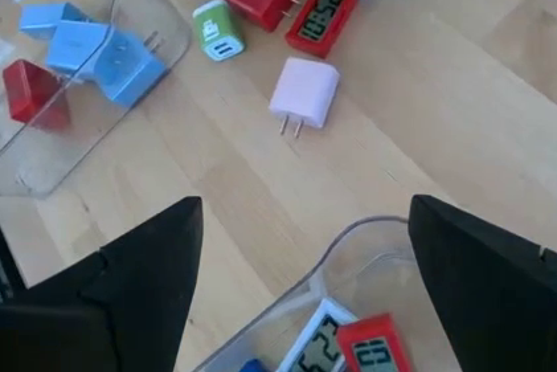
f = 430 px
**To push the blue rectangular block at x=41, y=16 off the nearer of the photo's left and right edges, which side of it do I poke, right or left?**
Right.

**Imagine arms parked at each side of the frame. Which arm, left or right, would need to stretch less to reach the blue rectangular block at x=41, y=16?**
Left.

